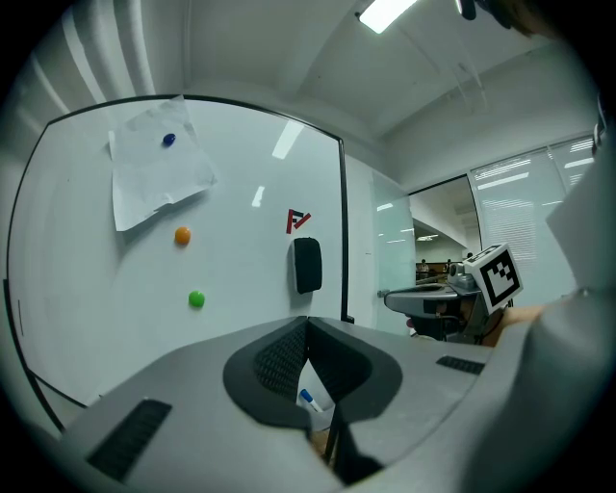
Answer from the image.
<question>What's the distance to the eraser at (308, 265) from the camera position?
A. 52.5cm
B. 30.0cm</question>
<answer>B</answer>
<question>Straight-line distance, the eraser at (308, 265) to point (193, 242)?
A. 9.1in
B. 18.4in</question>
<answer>A</answer>
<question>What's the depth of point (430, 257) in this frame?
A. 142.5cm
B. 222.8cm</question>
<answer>B</answer>
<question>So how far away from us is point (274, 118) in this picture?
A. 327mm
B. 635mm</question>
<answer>A</answer>
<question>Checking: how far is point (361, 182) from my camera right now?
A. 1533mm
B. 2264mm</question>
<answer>A</answer>
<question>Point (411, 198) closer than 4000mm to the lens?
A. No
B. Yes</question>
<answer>B</answer>
